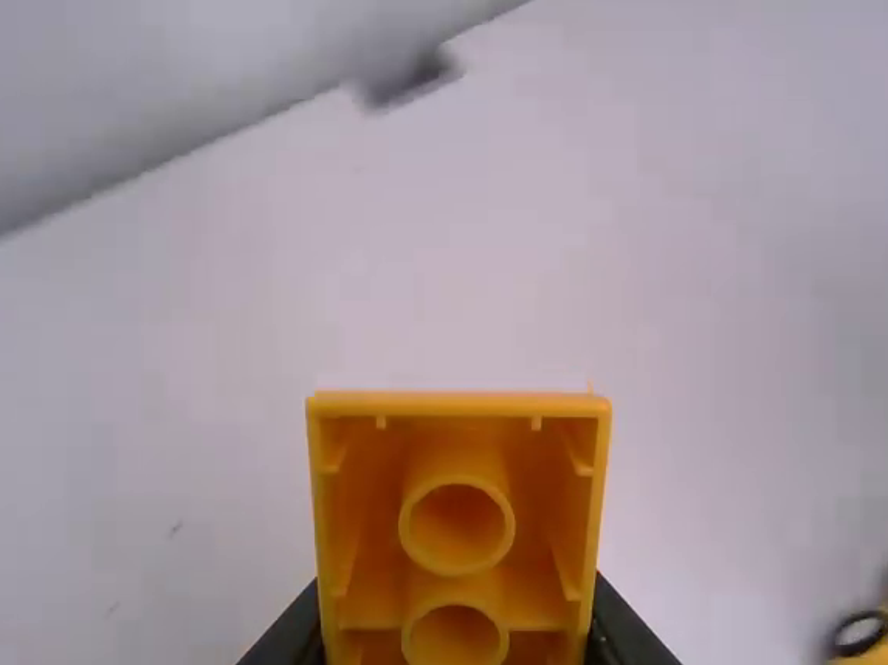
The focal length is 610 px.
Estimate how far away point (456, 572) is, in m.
0.067
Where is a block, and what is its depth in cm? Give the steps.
Position in the image: (457, 503)
Edges: (318, 568), (595, 568)
Span in the image = 595 - 318 = 277 px
Physical span ~ 3.1 cm
Depth = focal length * physical span / span in the image = 610 * 3.1 / 277 = 6.8 cm
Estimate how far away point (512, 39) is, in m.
0.382
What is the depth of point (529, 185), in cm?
33.9
